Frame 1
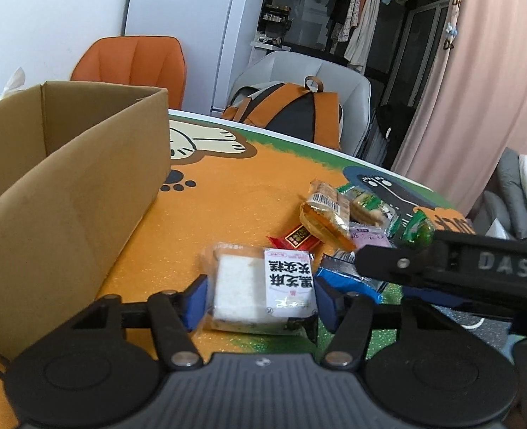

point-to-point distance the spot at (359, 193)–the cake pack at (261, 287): 18 centimeters
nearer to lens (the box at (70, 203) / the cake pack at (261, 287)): the box
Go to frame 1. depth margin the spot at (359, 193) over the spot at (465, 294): 21 centimeters
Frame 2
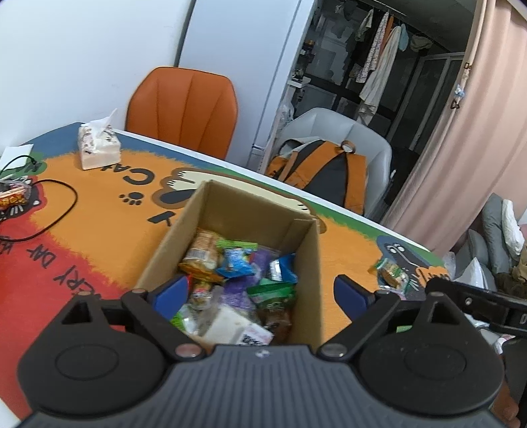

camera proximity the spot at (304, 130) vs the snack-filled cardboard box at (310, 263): the snack-filled cardboard box at (310, 263)
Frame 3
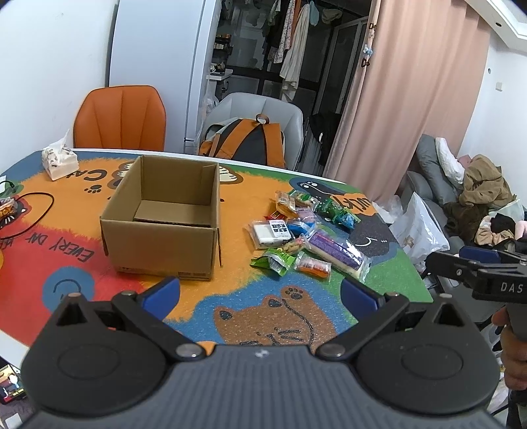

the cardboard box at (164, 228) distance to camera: 27 centimeters
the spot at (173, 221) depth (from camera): 42 centimeters
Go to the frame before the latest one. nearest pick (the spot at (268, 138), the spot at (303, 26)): the spot at (303, 26)
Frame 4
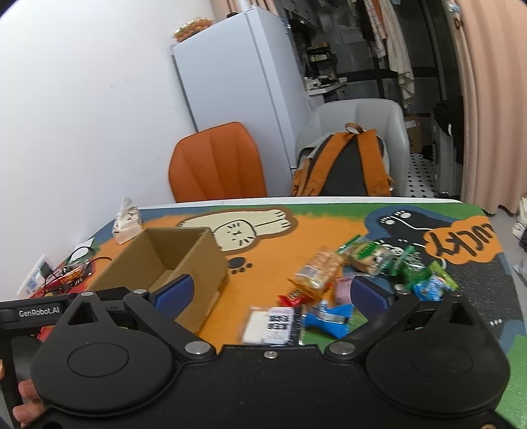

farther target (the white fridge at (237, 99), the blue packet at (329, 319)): the white fridge
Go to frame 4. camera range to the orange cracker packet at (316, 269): 30 centimeters
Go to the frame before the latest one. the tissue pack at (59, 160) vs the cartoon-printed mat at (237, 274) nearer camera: the cartoon-printed mat
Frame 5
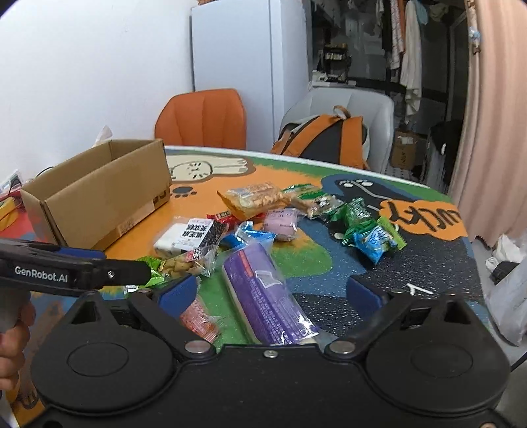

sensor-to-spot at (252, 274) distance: 18 centimeters
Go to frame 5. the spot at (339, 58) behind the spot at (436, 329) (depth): 239 centimeters
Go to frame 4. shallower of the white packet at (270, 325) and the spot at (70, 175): the white packet at (270, 325)
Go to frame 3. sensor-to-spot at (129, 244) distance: 28 centimeters
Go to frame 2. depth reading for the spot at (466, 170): 132 centimeters
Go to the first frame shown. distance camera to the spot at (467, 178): 138 centimeters
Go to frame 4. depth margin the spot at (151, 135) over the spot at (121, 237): 42 centimeters
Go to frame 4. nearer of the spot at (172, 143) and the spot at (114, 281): the spot at (114, 281)
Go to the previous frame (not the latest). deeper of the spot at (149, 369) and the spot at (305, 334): the spot at (305, 334)
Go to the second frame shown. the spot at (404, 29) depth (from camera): 172 centimeters
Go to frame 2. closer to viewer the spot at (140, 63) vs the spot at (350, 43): the spot at (140, 63)
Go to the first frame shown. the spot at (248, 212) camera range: 24 centimeters
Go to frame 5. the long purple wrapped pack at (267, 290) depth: 17 centimeters
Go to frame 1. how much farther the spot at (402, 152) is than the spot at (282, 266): 124 centimeters
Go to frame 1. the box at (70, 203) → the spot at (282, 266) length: 12 centimeters
